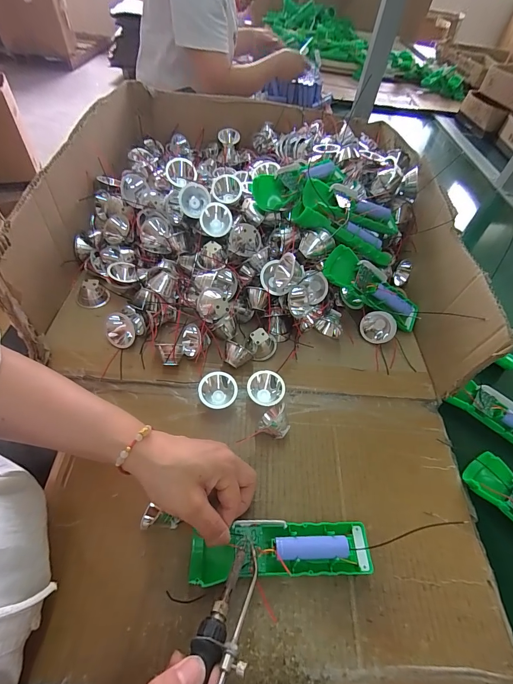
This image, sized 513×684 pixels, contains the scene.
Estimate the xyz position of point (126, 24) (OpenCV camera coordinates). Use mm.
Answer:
(-624, -1511, 1640)

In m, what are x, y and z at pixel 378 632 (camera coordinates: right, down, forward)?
(0.102, 0.245, 0.250)

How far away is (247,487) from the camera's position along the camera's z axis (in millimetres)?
290

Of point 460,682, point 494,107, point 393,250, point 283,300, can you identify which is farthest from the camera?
point 494,107

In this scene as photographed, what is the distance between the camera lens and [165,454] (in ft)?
0.806

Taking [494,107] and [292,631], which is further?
[494,107]

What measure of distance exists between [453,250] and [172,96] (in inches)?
20.37

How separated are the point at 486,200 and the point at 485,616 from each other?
34.94 inches

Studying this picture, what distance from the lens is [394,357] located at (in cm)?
43.1

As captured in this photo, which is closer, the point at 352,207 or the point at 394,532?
the point at 394,532

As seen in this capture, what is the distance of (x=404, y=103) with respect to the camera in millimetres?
1079

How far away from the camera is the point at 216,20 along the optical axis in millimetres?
677

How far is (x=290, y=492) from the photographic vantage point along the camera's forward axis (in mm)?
322

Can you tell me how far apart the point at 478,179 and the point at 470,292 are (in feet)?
3.100

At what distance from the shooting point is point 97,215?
0.468 meters

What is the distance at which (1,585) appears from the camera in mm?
193

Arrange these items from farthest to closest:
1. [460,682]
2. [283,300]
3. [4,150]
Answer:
[4,150], [283,300], [460,682]

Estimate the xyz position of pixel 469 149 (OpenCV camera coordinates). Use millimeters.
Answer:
(616, -548, 970)

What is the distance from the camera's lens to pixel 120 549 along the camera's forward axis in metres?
0.275

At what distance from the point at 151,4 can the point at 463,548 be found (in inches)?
41.02

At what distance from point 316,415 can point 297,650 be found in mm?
216

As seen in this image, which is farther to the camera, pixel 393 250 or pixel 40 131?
pixel 40 131

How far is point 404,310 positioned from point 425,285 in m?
0.057
